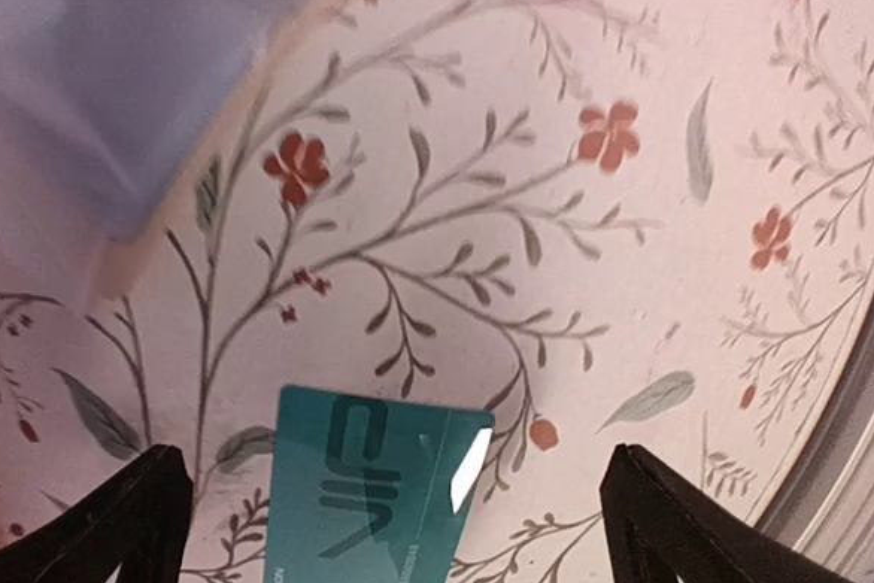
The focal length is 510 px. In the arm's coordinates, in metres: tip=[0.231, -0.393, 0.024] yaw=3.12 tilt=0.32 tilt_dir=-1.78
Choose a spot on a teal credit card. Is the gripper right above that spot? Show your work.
Teal credit card: pixel (375, 476)
Spot straight below the gripper: (390, 419)
Error right in the image ≈ -0.004 m
Error up in the image ≈ -0.017 m
Image right, in the arm's axes = (cos(yaw), sin(yaw)) = (cos(3.12), sin(3.12)) = (-1.000, 0.022)
Image up, in the arm's axes = (-sin(yaw), cos(yaw)) = (-0.022, -1.000)
Move = error right * image right + error up * image up = -0.004 * (-1.000, 0.022) + (-0.017) * (-0.022, -1.000) = (0.004, 0.017) m
Goal = tip + move = (0.231, -0.393) + (0.004, 0.017) = (0.235, -0.376) m
Distance to move = sqrt(0.004^2 + 0.017^2) = 0.017 m
Lined up (within 0.02 m)? 0.017 < 0.02, so yes
